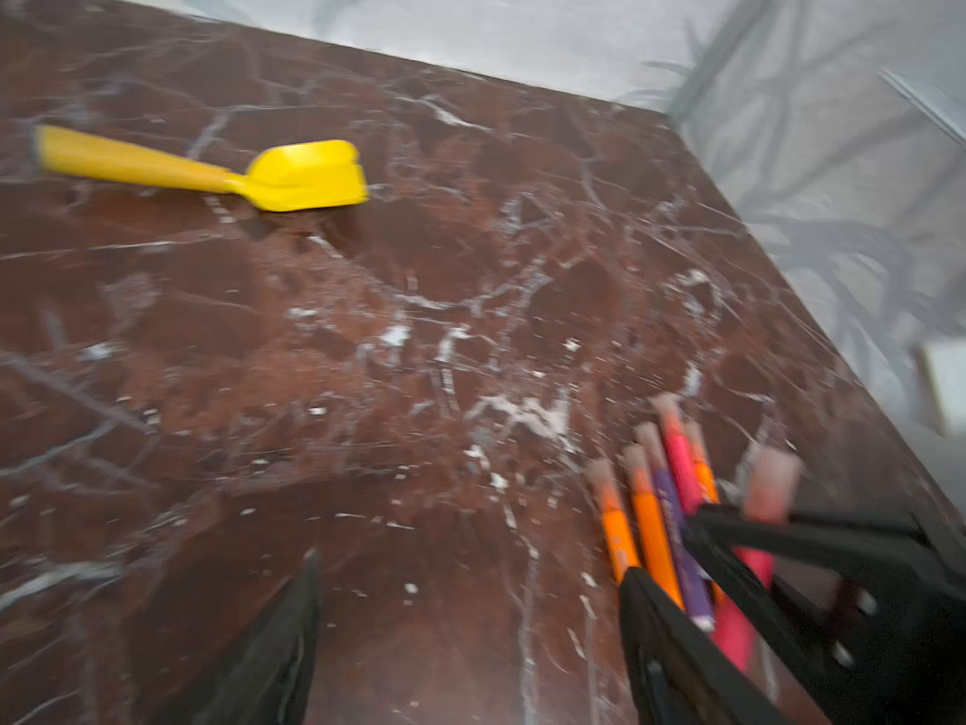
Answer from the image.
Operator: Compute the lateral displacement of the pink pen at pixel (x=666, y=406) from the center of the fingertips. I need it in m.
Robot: 0.175 m right
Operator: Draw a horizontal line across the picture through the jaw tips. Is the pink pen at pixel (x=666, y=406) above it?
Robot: yes
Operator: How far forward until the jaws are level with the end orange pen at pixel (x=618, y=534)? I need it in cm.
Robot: approximately 13.6 cm
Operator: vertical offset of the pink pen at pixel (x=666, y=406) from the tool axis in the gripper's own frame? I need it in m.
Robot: 0.104 m down
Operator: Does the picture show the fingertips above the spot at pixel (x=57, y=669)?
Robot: yes
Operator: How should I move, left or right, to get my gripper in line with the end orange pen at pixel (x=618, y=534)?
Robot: right
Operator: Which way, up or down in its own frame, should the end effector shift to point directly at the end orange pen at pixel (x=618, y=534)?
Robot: down
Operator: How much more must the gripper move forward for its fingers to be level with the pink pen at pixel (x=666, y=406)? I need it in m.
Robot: approximately 0.237 m
